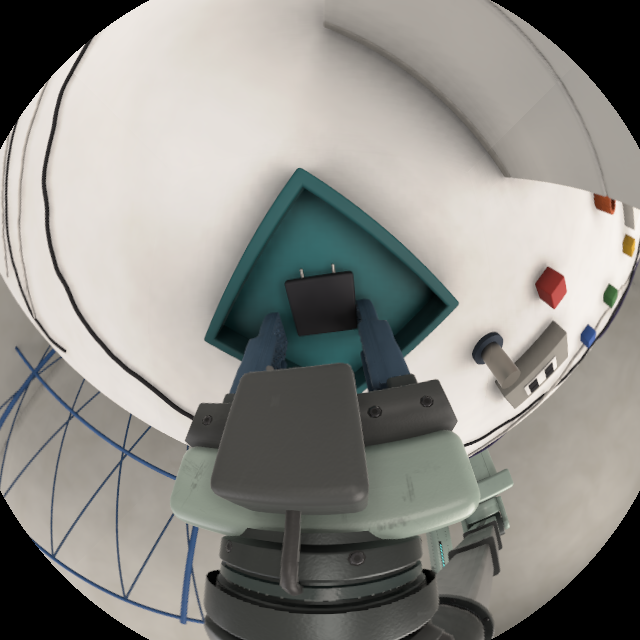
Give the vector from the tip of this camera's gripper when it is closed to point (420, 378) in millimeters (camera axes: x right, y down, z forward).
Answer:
(105, 59, 47)

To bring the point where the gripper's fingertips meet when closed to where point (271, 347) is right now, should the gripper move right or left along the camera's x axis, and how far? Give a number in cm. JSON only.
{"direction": "left", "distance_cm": 2.7}

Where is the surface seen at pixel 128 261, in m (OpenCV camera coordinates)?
(-0.167, -0.051, 0.134)

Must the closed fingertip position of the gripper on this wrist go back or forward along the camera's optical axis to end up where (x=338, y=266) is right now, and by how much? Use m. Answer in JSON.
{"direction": "back", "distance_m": 0.023}

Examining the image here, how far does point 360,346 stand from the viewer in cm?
17.1

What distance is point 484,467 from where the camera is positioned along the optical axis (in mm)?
547

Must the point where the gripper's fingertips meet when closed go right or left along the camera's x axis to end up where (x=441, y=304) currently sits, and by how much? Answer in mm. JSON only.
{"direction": "right", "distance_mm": 83}

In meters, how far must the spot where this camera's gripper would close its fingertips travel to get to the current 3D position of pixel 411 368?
0.107

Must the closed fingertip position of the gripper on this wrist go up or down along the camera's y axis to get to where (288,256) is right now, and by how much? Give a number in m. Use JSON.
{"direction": "up", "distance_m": 0.041}

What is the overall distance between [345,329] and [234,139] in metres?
0.150

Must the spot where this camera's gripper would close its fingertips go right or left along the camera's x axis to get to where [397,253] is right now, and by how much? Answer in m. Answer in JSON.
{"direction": "right", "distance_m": 0.042}

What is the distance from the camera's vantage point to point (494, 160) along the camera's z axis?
0.091m

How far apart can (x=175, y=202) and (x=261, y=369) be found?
12.9cm

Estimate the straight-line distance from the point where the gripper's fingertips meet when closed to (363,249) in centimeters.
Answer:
6.0

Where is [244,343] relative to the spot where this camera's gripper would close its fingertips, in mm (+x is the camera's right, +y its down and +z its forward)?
(-57, 16, 0)

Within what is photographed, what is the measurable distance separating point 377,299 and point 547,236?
0.633 ft

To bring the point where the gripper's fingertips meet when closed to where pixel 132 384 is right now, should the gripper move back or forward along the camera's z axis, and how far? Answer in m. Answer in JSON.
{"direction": "forward", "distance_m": 0.068}

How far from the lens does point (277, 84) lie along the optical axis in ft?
0.247

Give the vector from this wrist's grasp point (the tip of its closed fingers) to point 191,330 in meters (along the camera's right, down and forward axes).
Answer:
(-0.115, 0.008, 0.014)

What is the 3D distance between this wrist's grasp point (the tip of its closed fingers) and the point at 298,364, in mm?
46
